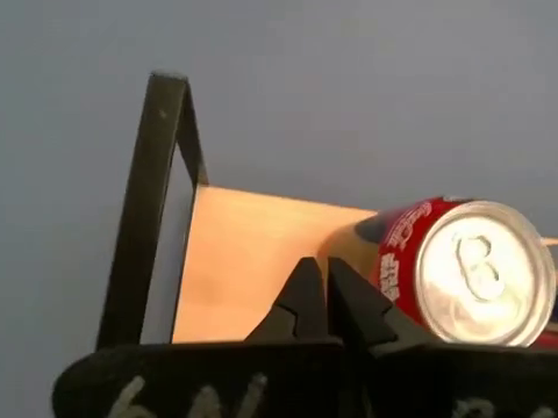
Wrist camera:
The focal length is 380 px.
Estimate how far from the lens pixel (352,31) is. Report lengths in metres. About 0.338 m
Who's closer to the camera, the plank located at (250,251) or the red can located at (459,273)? The red can
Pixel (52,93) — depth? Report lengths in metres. About 0.279 m
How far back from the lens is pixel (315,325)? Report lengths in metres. About 0.066 m
